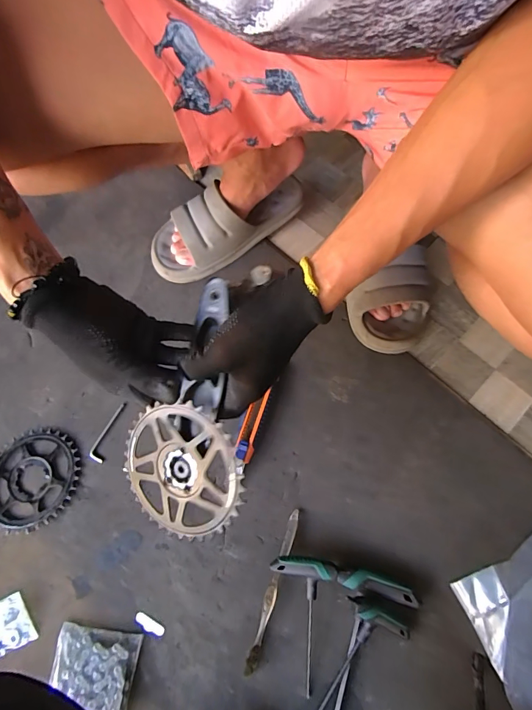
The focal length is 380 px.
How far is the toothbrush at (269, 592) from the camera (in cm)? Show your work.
Edge pixels: (297, 508), (247, 676)
Actual size across the view ≈ 21.2 cm
Size in the image = √((297 - 247)² + (676 - 508)²) = 175 px
Distance from the camera = focal length · actual size / size in the image = 380 · 21.2 / 175 = 46.0 cm
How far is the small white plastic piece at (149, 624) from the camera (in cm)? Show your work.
Edge pixels: (135, 616), (163, 635)
Actual size across the view ≈ 4.1 cm
Size in the image = √((163 - 135)² + (635 - 616)²) = 34 px
Distance from the camera = focal length · actual size / size in the image = 380 · 4.1 / 34 = 45.8 cm
